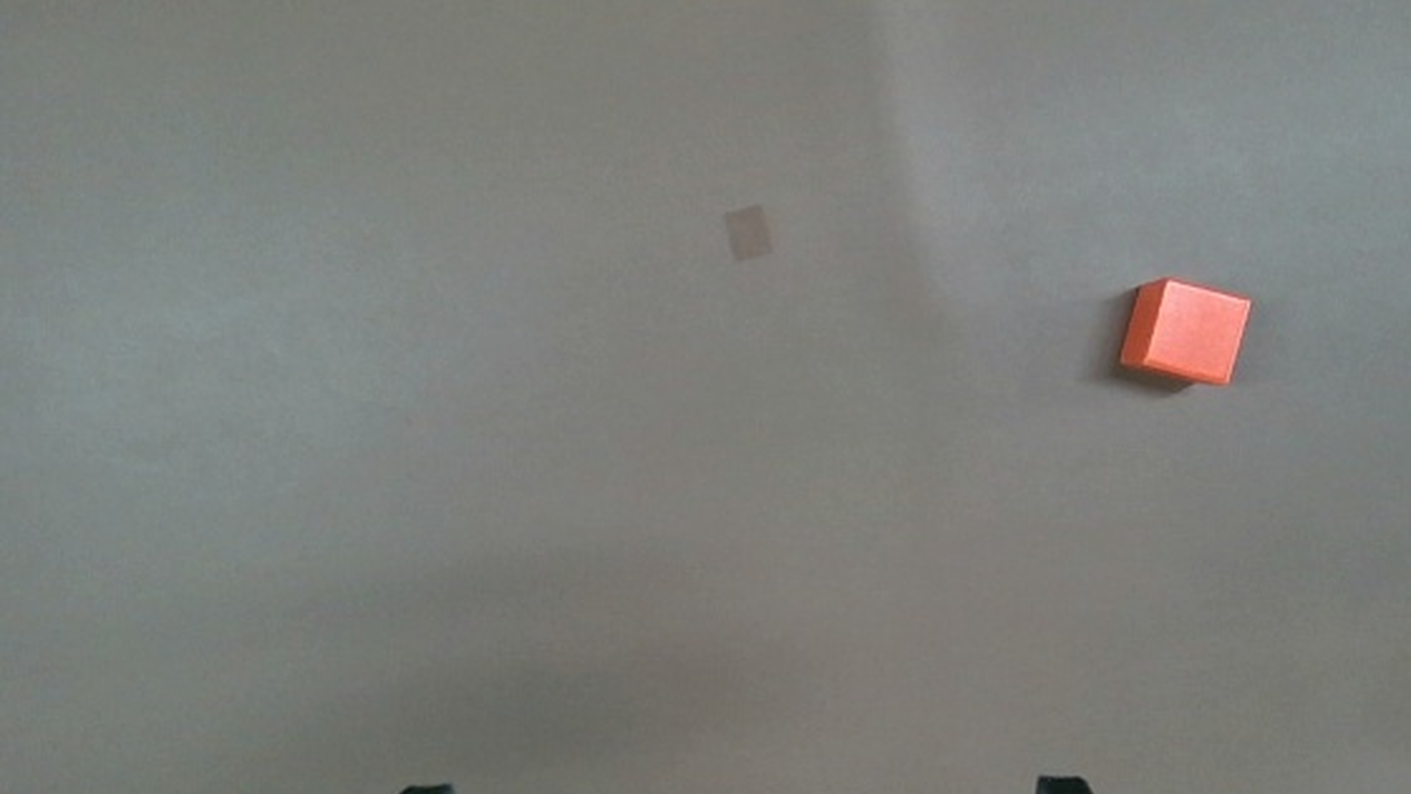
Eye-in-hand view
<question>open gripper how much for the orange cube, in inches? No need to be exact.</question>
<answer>2 inches</answer>
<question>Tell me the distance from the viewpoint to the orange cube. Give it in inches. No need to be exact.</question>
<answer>21 inches</answer>
